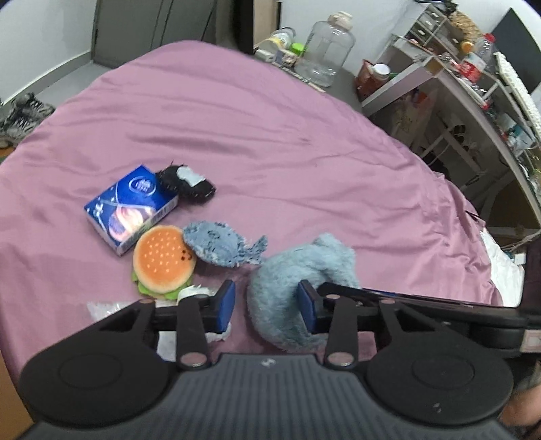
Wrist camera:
> Which object, the spot at pixel (146, 83) or the spot at pixel (341, 317), has more distance to the camera?
the spot at pixel (146, 83)
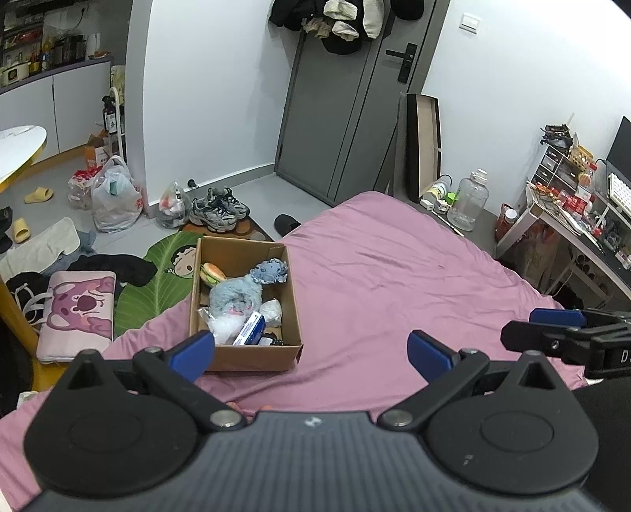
> Which object, the spot at pixel (279, 95) or the spot at pixel (121, 136), has more distance to the camera?
the spot at pixel (279, 95)
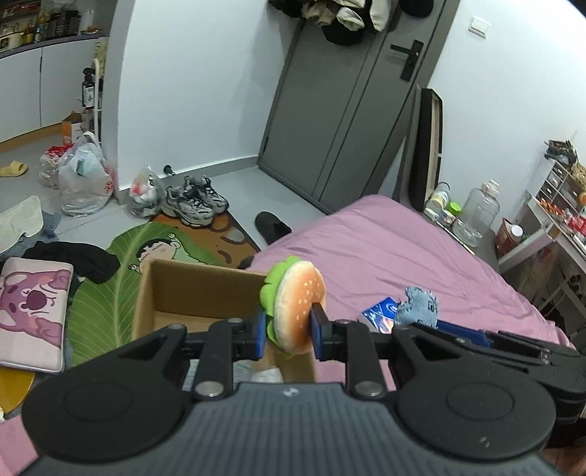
> Which object, the spot at pixel (381, 319) or the spot at pixel (468, 209), has more distance to the camera?
the spot at pixel (468, 209)
